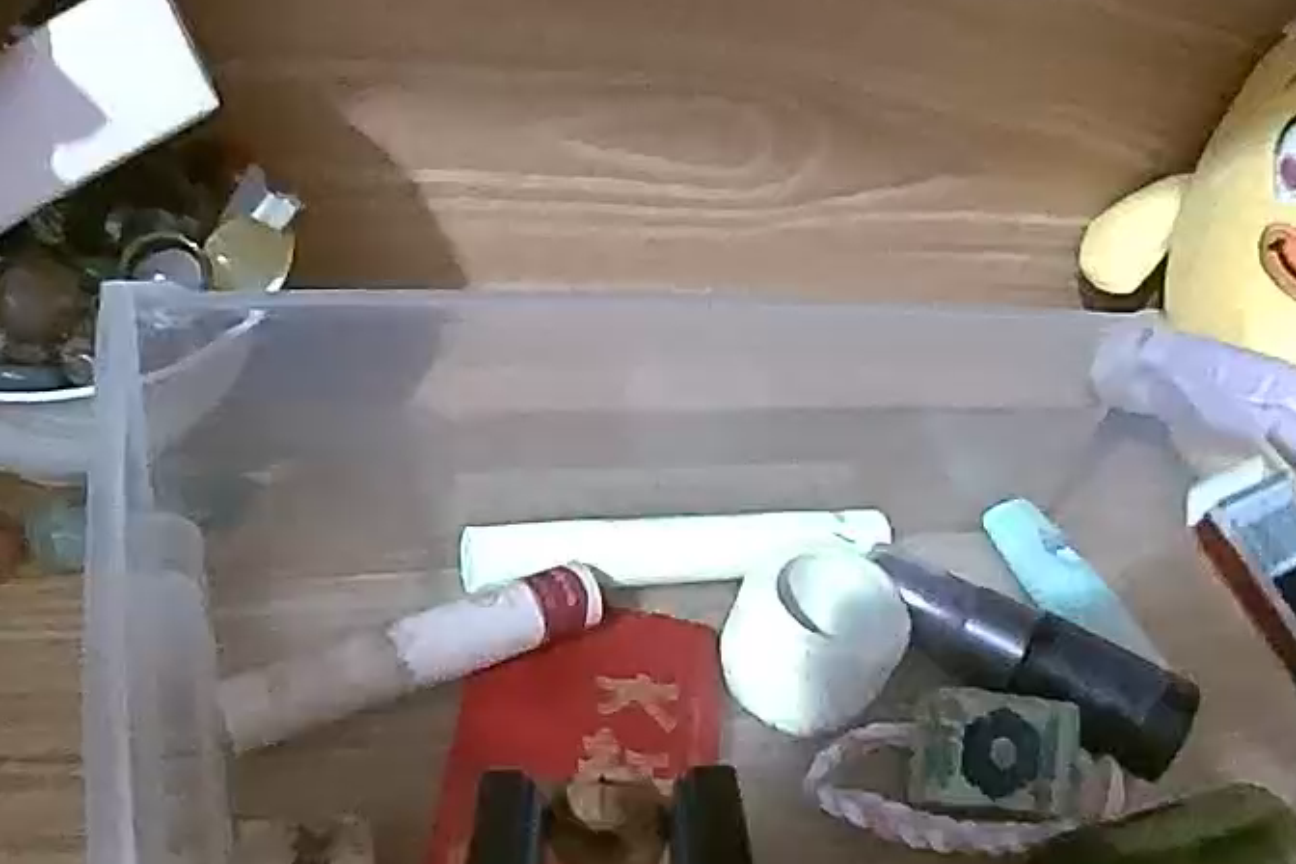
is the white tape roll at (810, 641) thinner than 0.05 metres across Yes
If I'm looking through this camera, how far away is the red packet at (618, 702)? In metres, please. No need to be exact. 0.25 metres
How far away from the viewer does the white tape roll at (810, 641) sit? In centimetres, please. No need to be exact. 24 centimetres
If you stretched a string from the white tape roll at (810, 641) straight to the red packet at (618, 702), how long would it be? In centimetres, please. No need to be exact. 4 centimetres
